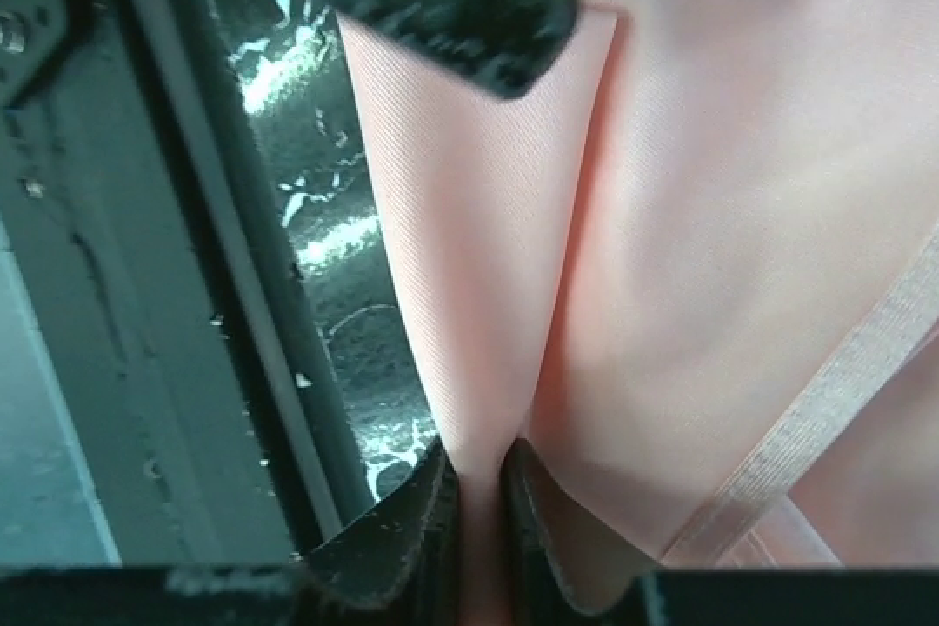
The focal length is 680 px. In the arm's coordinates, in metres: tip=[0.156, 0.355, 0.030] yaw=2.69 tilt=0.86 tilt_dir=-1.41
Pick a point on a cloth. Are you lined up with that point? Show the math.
Cloth: at (745, 235)
Going straight down, the gripper lands at: (529, 425)
Error right in the image ~ 0.051 m
Error up in the image ~ 0.046 m
Image right, in the arm's axes = (cos(yaw), sin(yaw)) = (cos(2.69), sin(2.69)) = (-0.900, 0.436)
Image up, in the arm's axes = (-sin(yaw), cos(yaw)) = (-0.436, -0.900)
Move = error right * image right + error up * image up = 0.051 * (-0.900, 0.436) + 0.046 * (-0.436, -0.900) = (-0.066, -0.019) m
Goal = tip + move = (0.156, 0.355) + (-0.066, -0.019) = (0.090, 0.336) m
Length of the move = sqrt((-0.066)**2 + (-0.019)**2) = 0.069 m
Lined up (within 0.02 m)? 0.069 >= 0.02, so no
